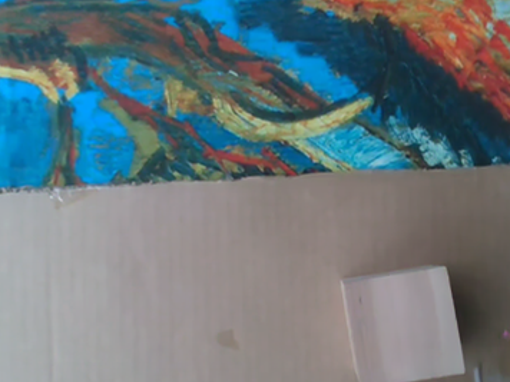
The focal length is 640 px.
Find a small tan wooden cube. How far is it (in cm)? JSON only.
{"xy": [406, 346], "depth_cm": 35.9}
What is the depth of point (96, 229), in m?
0.422
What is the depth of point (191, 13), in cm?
43.0
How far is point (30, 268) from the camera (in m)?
0.420
